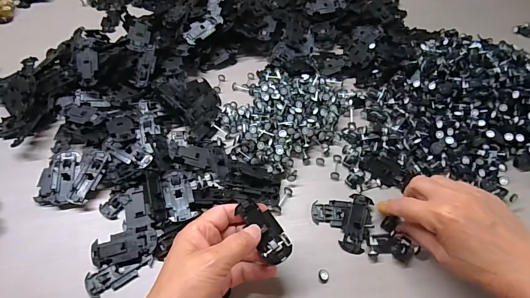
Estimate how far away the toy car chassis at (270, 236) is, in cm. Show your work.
Opposite edges: (245, 199), (282, 262)
Real size ≈ 6.8 cm
Size in pixels = √((282 − 245)² + (262 − 199)²) = 73 px
Focal length ≈ 340 px
Depth = focal length × real size ÷ size in pixels = 340 × 6.8 ÷ 73 = 31.7 cm
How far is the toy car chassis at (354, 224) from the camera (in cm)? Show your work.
Opposite edges: (365, 195), (350, 253)
Real size ≈ 6.5 cm
Size in pixels = √((365 − 350)² + (253 − 195)²) = 60 px
Depth = focal length × real size ÷ size in pixels = 340 × 6.5 ÷ 60 = 36.8 cm
